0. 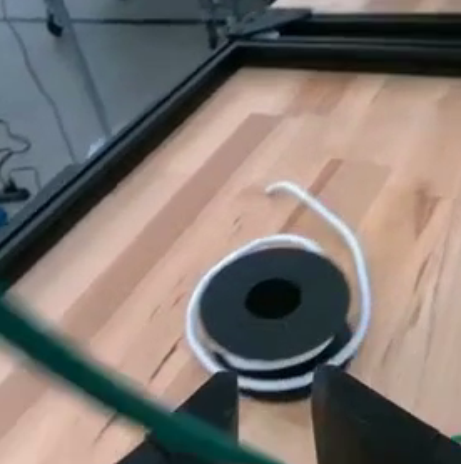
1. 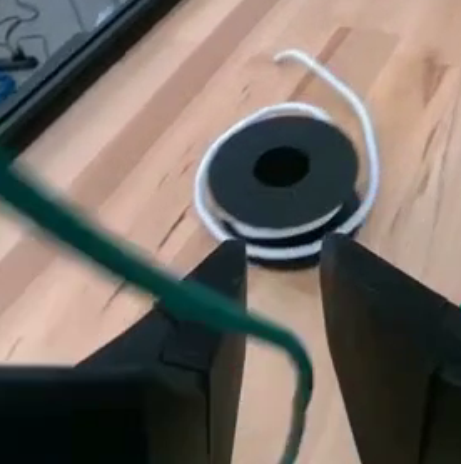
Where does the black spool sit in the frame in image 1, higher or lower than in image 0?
higher
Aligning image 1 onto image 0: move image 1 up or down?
down
